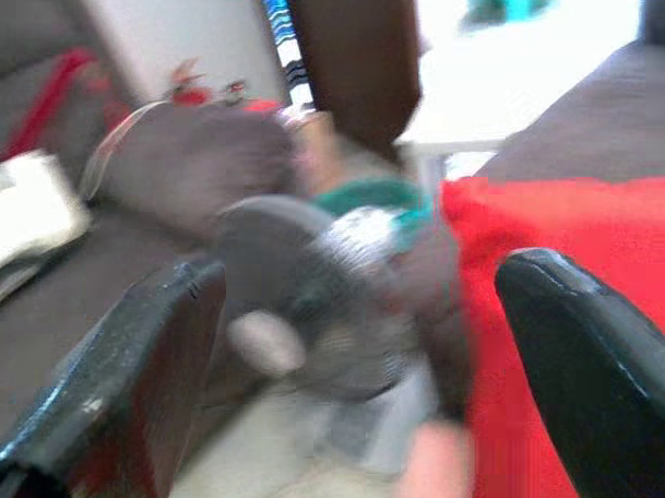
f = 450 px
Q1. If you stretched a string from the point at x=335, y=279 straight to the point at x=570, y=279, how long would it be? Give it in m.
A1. A straight line from the point at x=335, y=279 to the point at x=570, y=279 would be 0.445 metres long.

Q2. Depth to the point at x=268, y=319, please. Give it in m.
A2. The camera sees the point at x=268, y=319 at a depth of 0.572 metres.

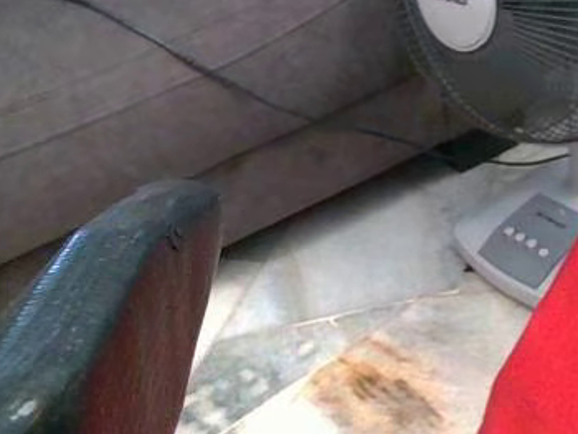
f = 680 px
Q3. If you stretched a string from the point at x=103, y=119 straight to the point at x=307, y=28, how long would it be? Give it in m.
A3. A straight line from the point at x=103, y=119 to the point at x=307, y=28 would be 0.234 metres long.

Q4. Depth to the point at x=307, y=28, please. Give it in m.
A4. The camera sees the point at x=307, y=28 at a depth of 0.730 metres.

